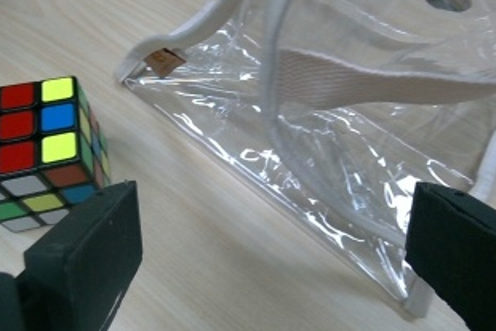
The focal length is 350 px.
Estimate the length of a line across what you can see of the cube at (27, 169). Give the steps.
True size: about 7.5 cm
Edge pixels: (13, 86), (37, 226)
Apparent size = sqrt((37 - 13)^2 + (226 - 86)^2) = 142 px
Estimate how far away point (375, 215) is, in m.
0.217
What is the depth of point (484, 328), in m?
0.071
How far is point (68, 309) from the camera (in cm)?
6.3
